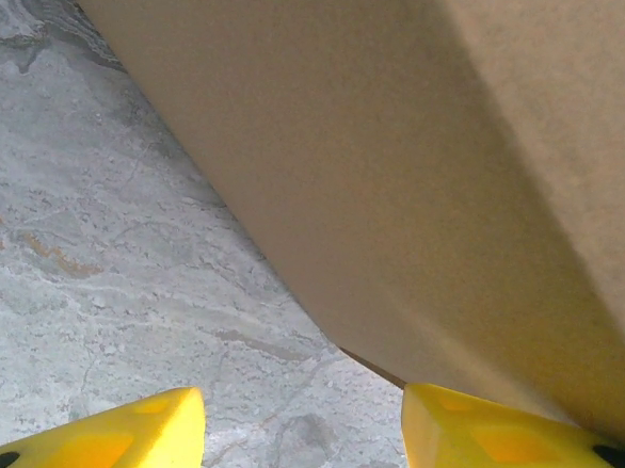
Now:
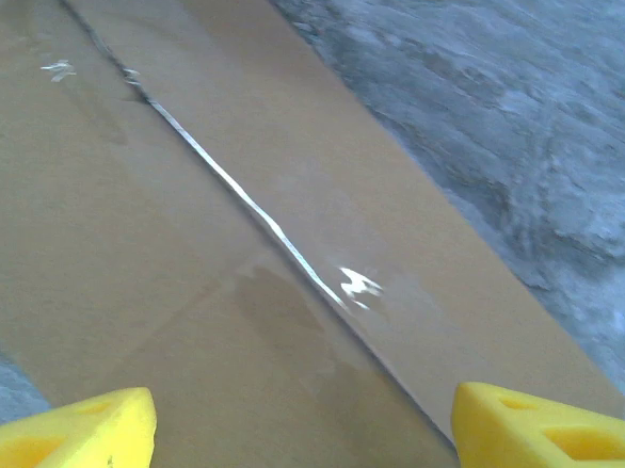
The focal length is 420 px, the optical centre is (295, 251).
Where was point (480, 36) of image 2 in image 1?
out of view
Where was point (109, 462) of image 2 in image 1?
on the gripper
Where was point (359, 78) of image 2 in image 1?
out of view
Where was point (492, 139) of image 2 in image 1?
out of view
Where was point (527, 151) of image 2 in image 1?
out of view
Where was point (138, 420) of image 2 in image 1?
on the gripper
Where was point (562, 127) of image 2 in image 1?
out of view
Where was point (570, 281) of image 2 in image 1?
out of view
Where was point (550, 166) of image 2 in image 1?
out of view
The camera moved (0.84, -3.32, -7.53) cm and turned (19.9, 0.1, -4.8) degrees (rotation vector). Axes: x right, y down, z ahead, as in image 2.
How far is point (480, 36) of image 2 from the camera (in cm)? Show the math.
In image 1: out of view, so can't triangulate
Estimated depth ~ 44.7 cm
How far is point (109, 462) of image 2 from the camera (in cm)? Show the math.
In image 1: it moves with the camera, so can't triangulate
Estimated depth ~ 7.3 cm
